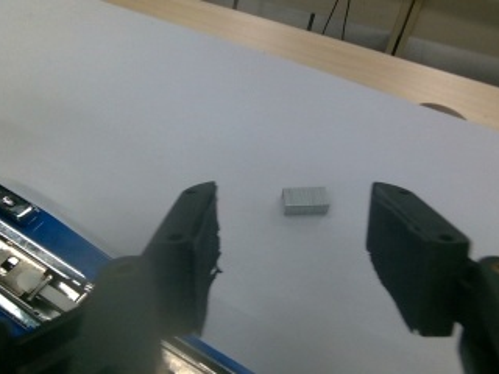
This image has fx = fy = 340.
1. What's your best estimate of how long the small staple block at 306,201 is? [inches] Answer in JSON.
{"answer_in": 0.9}
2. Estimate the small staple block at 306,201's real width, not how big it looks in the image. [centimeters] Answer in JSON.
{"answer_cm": 1.4}
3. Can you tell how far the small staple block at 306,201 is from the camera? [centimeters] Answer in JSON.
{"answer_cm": 17.9}
